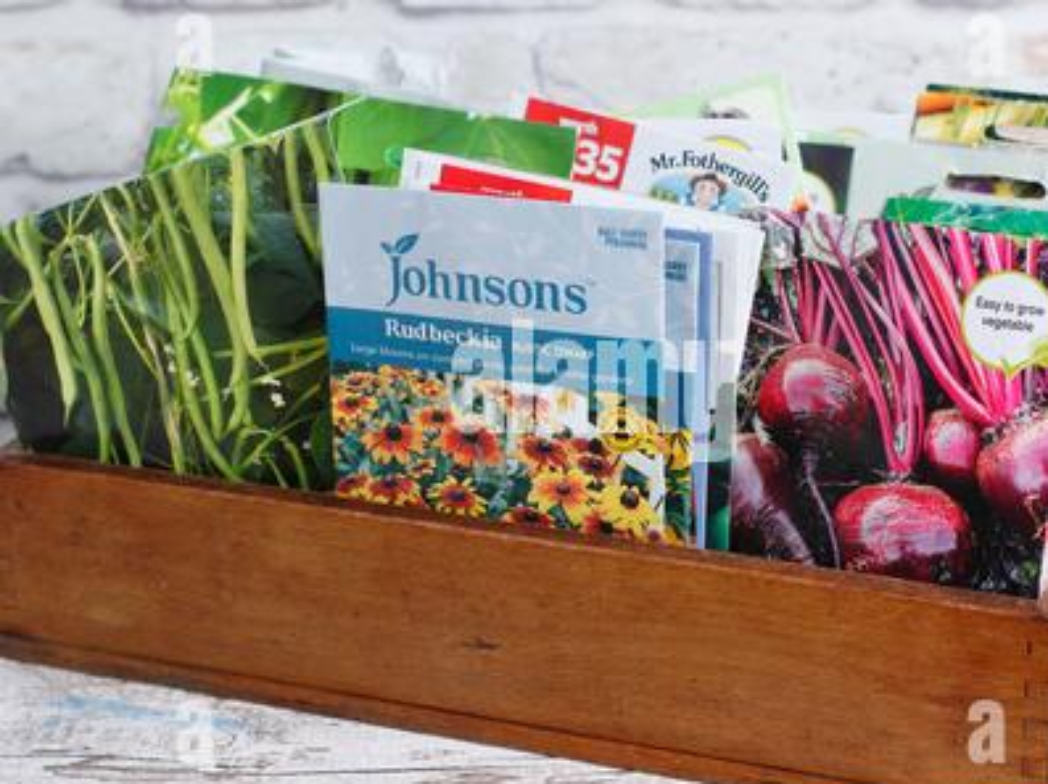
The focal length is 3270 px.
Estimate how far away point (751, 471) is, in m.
1.061
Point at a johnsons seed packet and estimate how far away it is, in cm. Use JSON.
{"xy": [500, 360], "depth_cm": 106.7}
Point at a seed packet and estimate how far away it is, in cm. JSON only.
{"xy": [682, 299], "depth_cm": 104.6}
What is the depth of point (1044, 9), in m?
1.391
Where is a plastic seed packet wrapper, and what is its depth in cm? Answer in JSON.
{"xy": [912, 399], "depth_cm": 103.9}
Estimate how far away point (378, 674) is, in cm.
110.4
